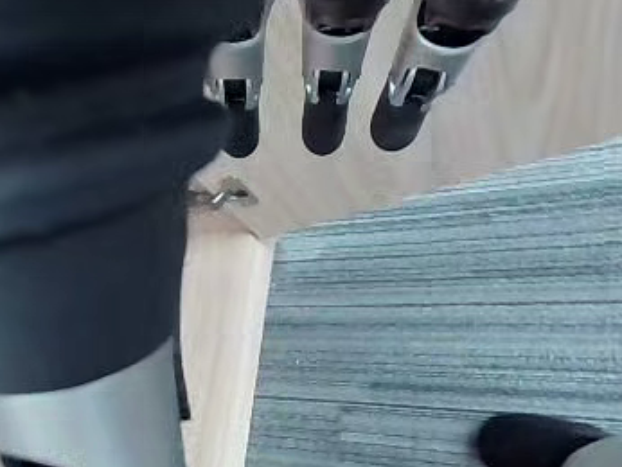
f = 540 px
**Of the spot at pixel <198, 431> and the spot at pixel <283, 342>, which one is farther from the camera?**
the spot at pixel <283, 342>

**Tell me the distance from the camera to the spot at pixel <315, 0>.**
approximately 0.142m

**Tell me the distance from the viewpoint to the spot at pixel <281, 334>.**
approximately 0.703m

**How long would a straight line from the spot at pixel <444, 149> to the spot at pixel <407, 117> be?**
approximately 0.426m

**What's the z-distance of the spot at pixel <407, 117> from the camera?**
approximately 0.183m

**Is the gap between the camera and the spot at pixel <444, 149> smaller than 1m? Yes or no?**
yes

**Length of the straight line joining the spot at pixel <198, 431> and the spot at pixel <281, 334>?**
approximately 0.171m

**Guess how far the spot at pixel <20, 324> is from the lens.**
approximately 0.057m

